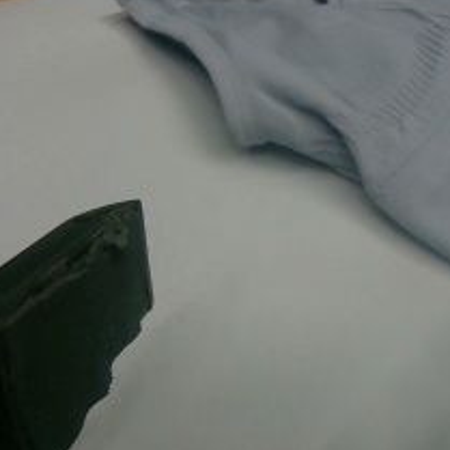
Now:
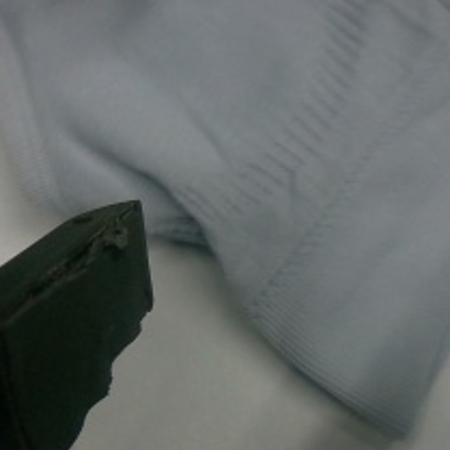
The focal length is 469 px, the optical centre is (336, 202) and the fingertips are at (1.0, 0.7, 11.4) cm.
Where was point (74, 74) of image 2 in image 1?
[259, 60]
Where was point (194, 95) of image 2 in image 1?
[332, 78]
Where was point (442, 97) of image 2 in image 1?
out of view
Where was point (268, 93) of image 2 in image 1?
[379, 78]
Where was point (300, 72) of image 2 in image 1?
[400, 67]
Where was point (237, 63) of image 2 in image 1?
[359, 61]
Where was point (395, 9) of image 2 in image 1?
out of view
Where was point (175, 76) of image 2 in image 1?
[319, 67]
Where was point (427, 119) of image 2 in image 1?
out of view
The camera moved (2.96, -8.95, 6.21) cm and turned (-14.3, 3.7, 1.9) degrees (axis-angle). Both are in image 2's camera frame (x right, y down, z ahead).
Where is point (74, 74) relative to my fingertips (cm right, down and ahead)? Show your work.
Same point in image 1: (259, 60)
Lens distortion: small
Corrected for the turn = (259, 60) rotated by (14.3, -3.7, -1.9) degrees = (209, -81)
Disparity in y = -81 - 74 = -155 px
Pixels from centre = -81 - 202 = -283 px
Depth = (focal length * move down - pixels from centre * move ahead) / disparity = (469 * (-8.95) - (-283) * 6.21) / (-155) = (-4197.55 - (-1757.43)) / (-155) = -2440.12 / (-155) = 15.7 cm
Right of the camera = (x - centre x) * depth / focal length = (74 - 336) * 15.7 / 469 = -8.8 cm
Down from the camera = (y - centre y) * depth / focal length = (74 - 202) * 15.7 / 469 = -4.3 cm
Offset = (right, down, depth) - fingertips = (-8.8, -4.3, 15.7) - (1.0, 0.7, 11.4) = (-9.8, -5.0, 4.3) cm
Between the fingers? no
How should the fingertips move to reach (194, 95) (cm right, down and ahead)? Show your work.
Same point in image 1: (332, 78)
Lens distortion: small
Corrected for the turn = (332, 78) rotated by (14.3, -3.7, -1.9) degrees = (293, -59)
Disparity in y = -59 - 95 = -154 px
Pixels from centre = -59 - 202 = -261 px
Depth = (focal length * move down - pixels from centre * move ahead) / disparity = (469 * (-8.95) - (-261) * 6.21) / (-154) = (-4197.55 - (-1620.81)) / (-154) = -2576.74 / (-154) = 16.7 cm
Right of the camera = (x - centre x) * depth / focal length = (194 - 336) * 16.7 / 469 = -5.1 cm
Down from the camera = (y - centre y) * depth / focal length = (95 - 202) * 16.7 / 469 = -3.8 cm
Offset = (right, down, depth) - fingertips = (-5.1, -3.8, 16.7) - (1.0, 0.7, 11.4) = (-6.1, -4.5, 5.3) cm
Between the fingers? no
